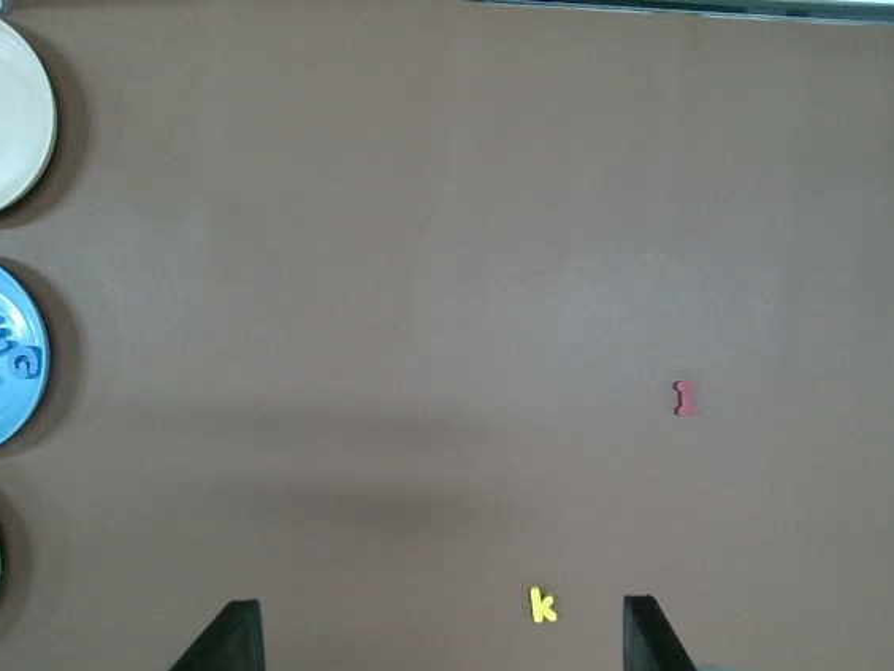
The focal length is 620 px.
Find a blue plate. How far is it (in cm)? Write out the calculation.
Position in the image: (11, 341)
Edge pixels: (11, 276), (11, 435)
Apparent span = 435 - 276 = 159 px
Real span: about 15.0 cm
Depth = focal length * real span / apparent span = 620 * 15.0 / 159 = 58.5 cm
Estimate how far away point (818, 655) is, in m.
0.574
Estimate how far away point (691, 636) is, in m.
0.578
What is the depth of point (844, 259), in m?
0.561
